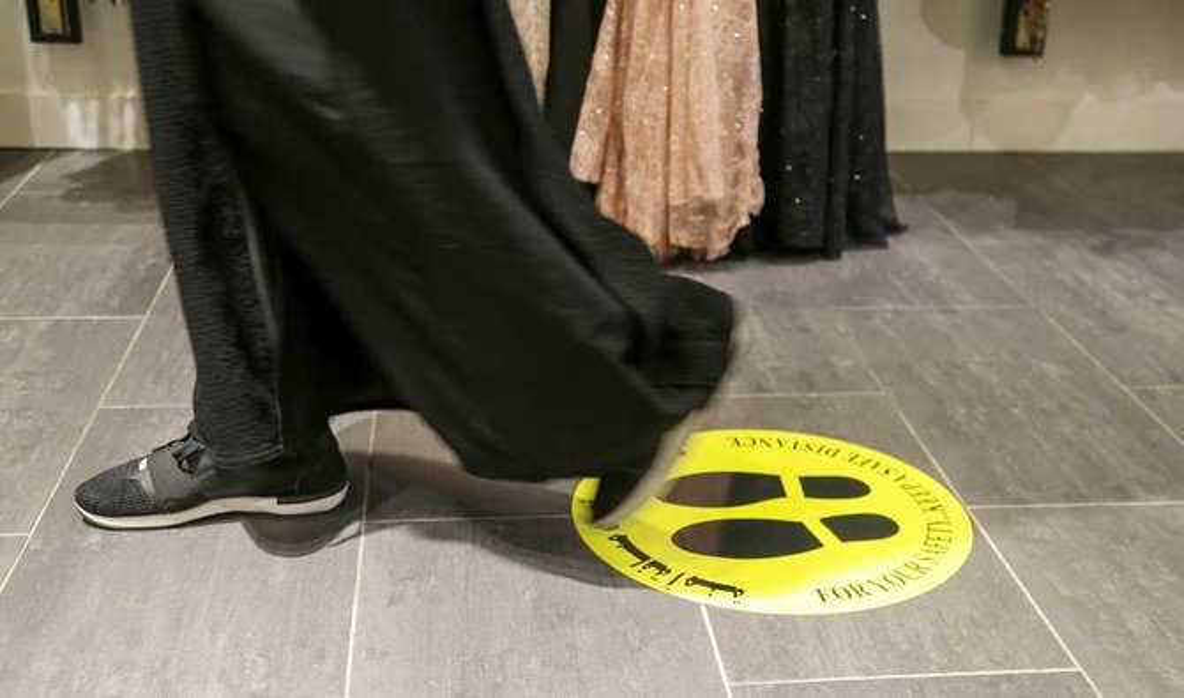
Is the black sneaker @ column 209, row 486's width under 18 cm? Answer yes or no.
yes
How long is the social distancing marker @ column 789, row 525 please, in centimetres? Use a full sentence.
Along its longest axis, the social distancing marker @ column 789, row 525 measures 38.8 cm.
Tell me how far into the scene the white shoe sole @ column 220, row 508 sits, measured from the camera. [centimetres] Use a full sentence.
Relative to the camera, the white shoe sole @ column 220, row 508 sits at a depth of 214.6 cm.
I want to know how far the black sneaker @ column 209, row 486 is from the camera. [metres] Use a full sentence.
From where the picture was taken, the black sneaker @ column 209, row 486 is about 2.124 m away.
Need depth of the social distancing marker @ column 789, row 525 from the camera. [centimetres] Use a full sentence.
The depth of the social distancing marker @ column 789, row 525 is 215.2 cm.
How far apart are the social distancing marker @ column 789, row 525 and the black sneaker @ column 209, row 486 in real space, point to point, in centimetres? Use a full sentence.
The straight-line distance between the social distancing marker @ column 789, row 525 and the black sneaker @ column 209, row 486 is 56.7 cm.
